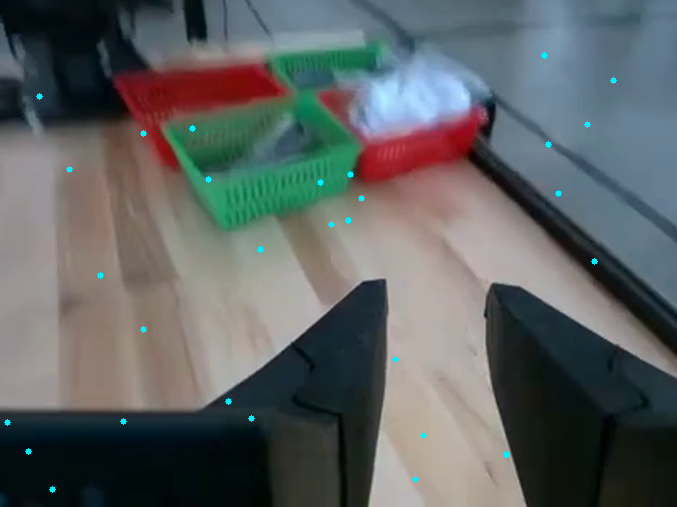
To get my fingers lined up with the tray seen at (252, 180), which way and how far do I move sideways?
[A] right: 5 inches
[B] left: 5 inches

[B]

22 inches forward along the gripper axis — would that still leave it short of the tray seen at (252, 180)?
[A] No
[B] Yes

[A]

